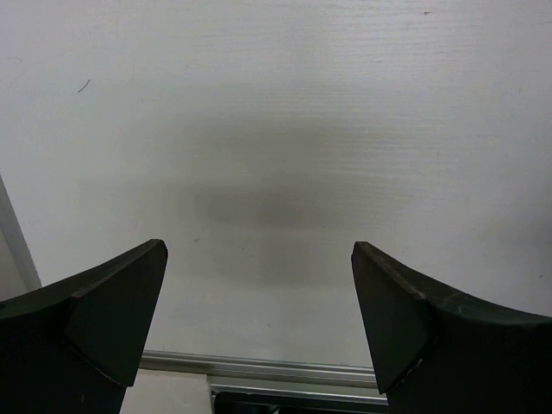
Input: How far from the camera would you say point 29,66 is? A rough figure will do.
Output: Roughly 23 cm.
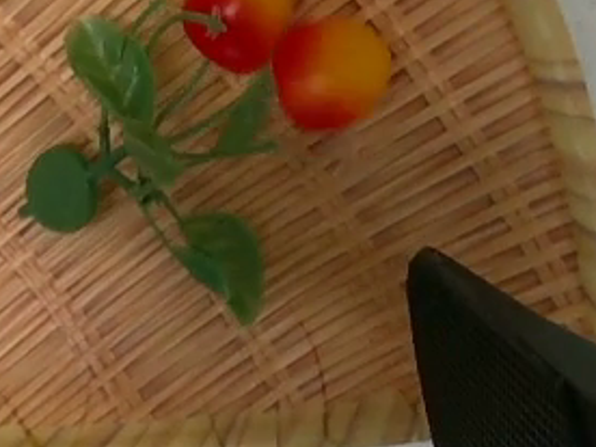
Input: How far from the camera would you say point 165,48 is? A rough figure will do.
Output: Roughly 20 cm.
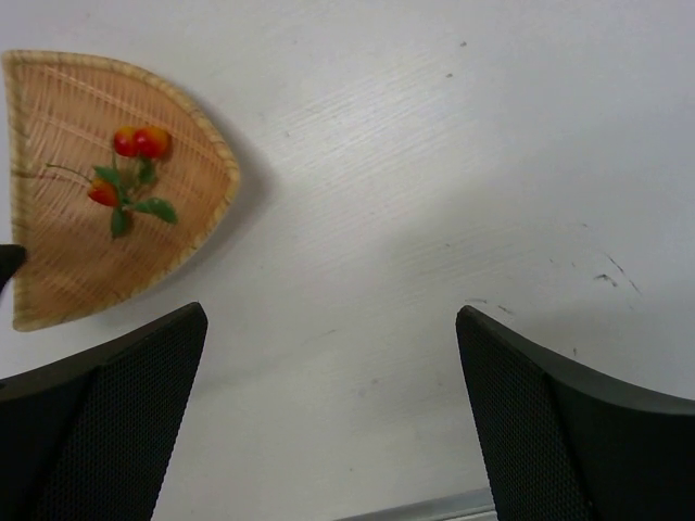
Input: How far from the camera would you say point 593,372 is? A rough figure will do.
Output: Roughly 9 cm.
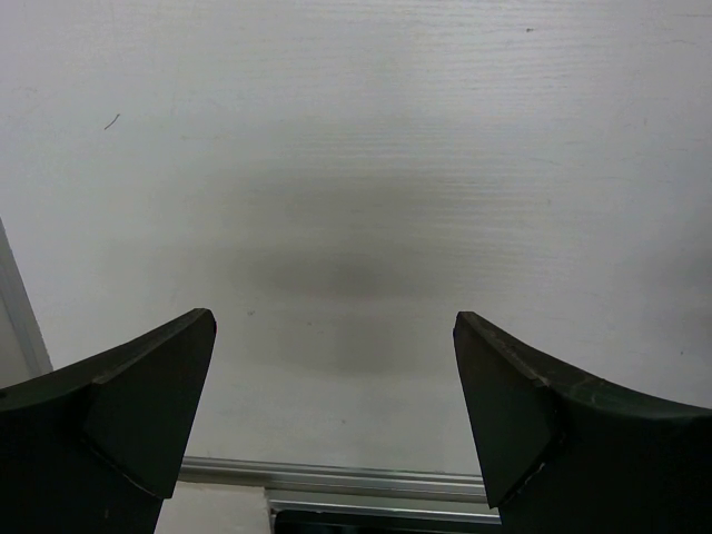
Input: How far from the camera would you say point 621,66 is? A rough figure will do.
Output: Roughly 21 cm.
